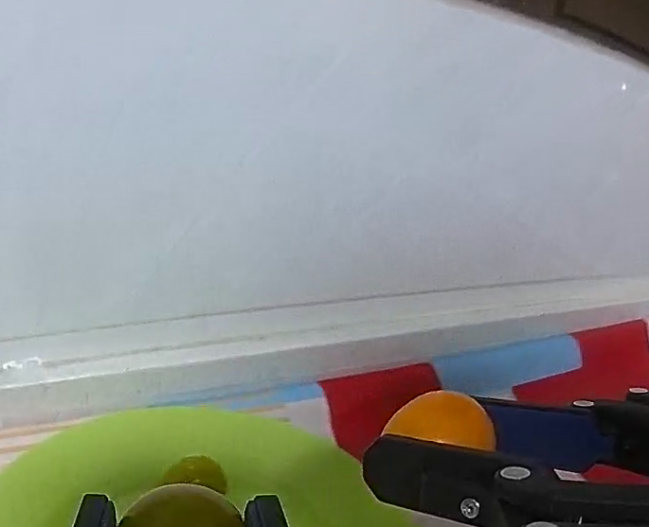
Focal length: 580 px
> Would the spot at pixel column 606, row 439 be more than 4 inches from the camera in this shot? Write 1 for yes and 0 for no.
1
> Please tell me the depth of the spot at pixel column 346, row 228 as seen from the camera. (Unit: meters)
0.333 meters
